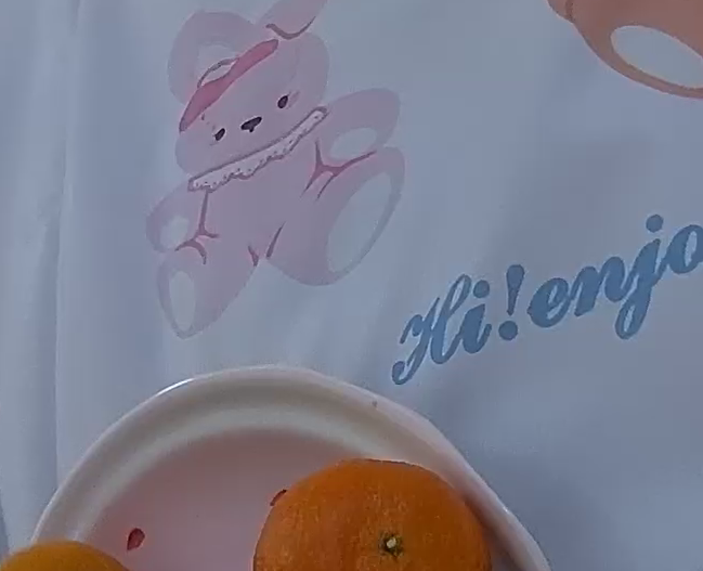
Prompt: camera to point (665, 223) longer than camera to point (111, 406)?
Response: nope

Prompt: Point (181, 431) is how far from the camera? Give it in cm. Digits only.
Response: 18.6

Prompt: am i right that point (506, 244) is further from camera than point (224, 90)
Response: nope

